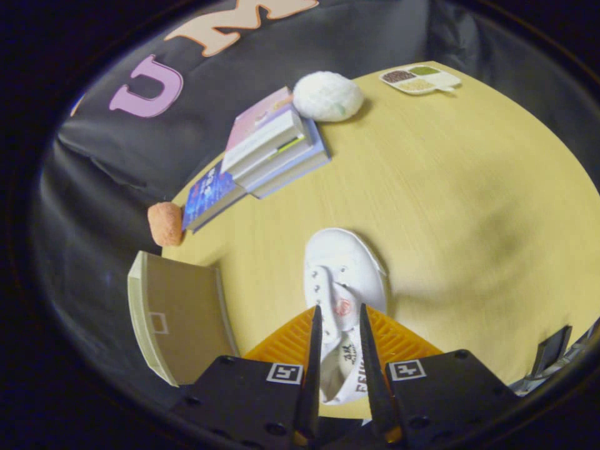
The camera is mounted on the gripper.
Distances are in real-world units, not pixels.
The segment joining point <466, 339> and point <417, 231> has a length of 171 millimetres.
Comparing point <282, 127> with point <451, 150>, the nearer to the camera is point <451, 150>.
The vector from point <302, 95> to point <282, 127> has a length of 95 millimetres.
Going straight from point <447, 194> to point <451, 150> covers 88 millimetres.
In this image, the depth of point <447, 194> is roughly 213 millimetres.
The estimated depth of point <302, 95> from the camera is 304 millimetres.
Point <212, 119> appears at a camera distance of 602 millimetres.
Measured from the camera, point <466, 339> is 139 millimetres away.
